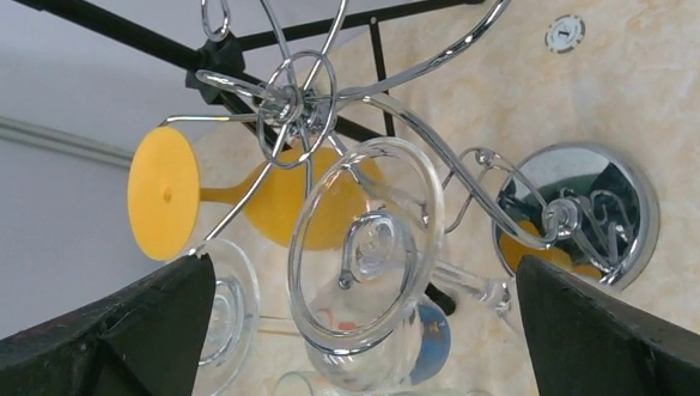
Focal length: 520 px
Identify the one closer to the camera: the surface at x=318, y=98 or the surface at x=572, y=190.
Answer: surface at x=318, y=98
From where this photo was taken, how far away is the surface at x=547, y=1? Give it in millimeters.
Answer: 528
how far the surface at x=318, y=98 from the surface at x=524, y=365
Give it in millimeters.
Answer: 347
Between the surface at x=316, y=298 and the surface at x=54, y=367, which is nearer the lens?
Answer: surface at x=54, y=367
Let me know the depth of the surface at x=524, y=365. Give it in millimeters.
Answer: 466
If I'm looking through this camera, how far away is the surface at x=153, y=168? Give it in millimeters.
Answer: 304
